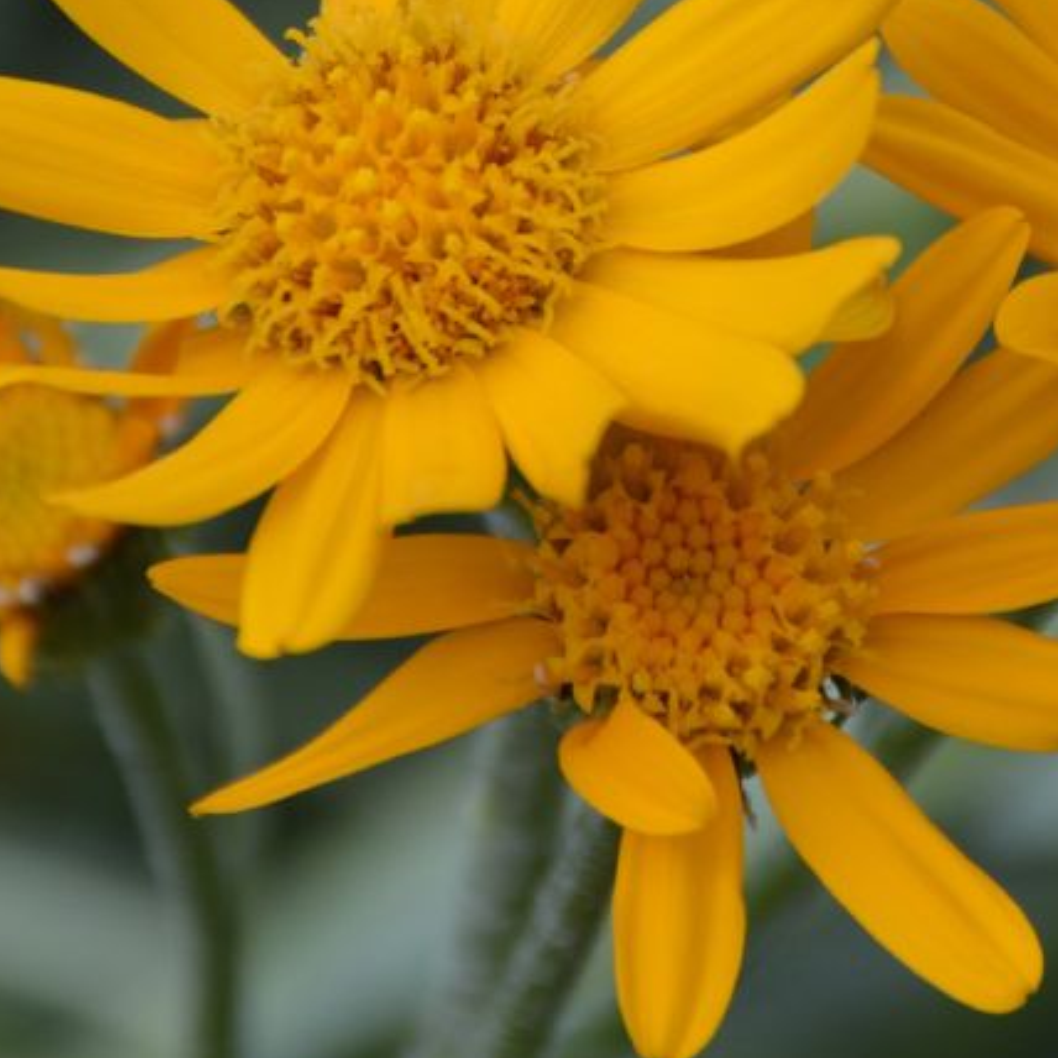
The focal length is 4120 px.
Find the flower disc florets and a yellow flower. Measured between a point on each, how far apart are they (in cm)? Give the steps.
Flower disc florets: pixel (406, 198), depth ≈ 12.8 cm
Yellow flower: pixel (431, 122), depth ≈ 13.0 cm
Difference in the image plane ≈ 0.3 cm
Depth difference = 13.0 - 12.8 = 0.2 cm
Straight-line distance = √(difference in the image plane² + depth difference²) = √(0.3² + 0.2²) = 0.4 cm
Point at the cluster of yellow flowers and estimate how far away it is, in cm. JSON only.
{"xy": [698, 287], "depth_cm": 12.2}
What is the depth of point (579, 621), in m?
0.123
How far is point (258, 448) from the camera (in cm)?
12.0
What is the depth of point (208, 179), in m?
0.130
